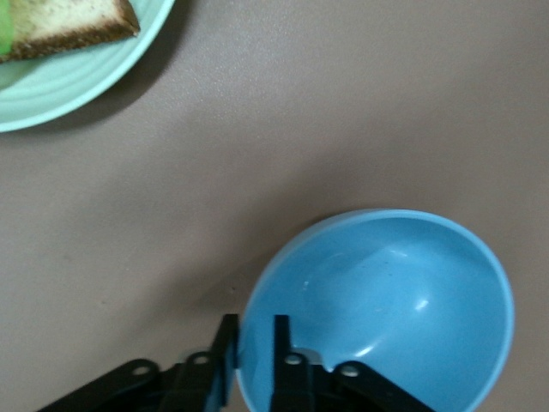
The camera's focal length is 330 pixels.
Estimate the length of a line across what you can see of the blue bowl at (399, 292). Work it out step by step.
True size ≈ 11.8 cm
Opposite edges: (246, 310), (513, 310)
Size in the image = 513 - 246 = 267 px
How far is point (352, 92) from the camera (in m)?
0.176
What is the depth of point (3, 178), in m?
0.166
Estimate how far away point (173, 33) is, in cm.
16.0
